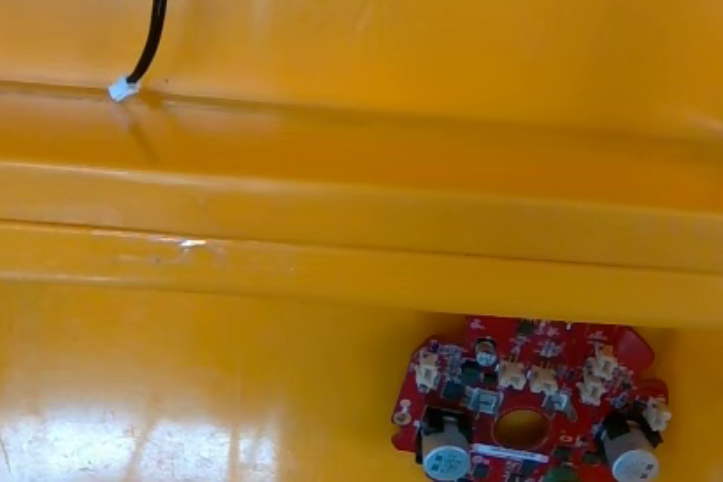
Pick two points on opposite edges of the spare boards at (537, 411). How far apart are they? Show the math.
Physical span ≈ 9.1 cm
Edges: (397, 404), (669, 419)
Apparent span = √((669 - 397)² + (419 - 404)²) = 272 px
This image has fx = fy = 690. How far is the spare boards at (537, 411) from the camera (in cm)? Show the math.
Depth = focal length × physical span / apparent span = 690 × 9.1 / 272 = 23.1 cm
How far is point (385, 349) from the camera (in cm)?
23.9
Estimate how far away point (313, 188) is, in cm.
15.7
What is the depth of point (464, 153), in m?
0.19
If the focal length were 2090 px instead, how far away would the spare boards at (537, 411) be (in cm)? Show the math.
Depth = focal length × physical span / apparent span = 2090 × 9.1 / 272 = 69.9 cm
